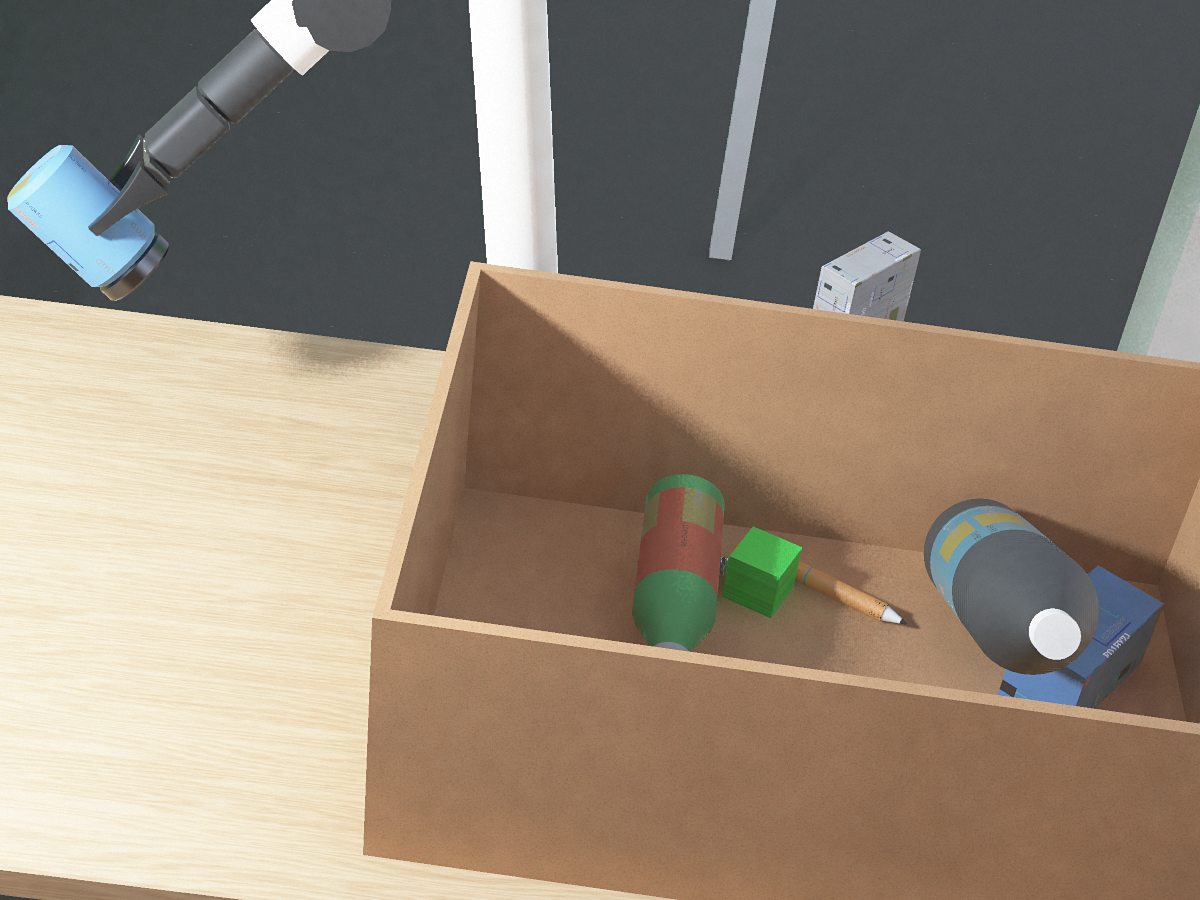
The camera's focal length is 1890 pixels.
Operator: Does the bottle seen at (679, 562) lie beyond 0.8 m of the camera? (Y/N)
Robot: Y
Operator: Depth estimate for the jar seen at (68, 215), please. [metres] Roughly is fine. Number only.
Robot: 1.4
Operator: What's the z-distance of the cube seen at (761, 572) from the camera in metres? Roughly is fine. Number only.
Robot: 1.5
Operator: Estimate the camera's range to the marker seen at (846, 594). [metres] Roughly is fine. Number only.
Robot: 1.5
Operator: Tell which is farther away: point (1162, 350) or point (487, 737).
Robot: point (1162, 350)
